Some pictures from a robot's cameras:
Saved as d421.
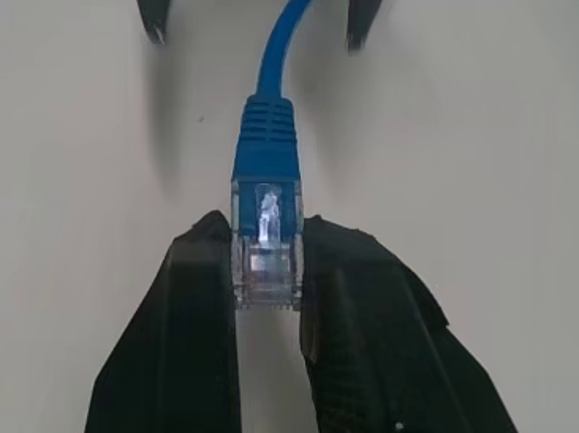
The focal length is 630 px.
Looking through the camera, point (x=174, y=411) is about 6.1 cm away.
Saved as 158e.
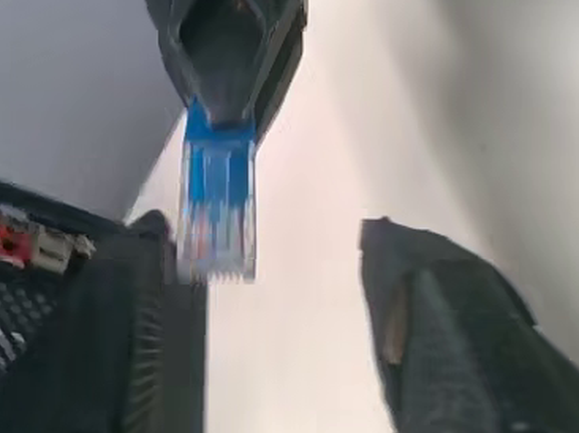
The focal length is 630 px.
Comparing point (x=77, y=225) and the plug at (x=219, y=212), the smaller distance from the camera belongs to the plug at (x=219, y=212).
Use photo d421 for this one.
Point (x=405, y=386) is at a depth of 6.5 cm.
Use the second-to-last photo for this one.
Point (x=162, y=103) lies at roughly 19.6 cm from the camera.
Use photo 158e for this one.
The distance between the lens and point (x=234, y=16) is 10.0 cm.
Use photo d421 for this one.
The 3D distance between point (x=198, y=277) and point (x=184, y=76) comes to 13.9 cm.
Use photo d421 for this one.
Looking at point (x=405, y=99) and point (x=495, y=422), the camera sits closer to point (x=495, y=422).
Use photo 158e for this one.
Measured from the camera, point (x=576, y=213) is 16.3 cm away.
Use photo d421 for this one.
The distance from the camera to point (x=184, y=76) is 20.3 cm.
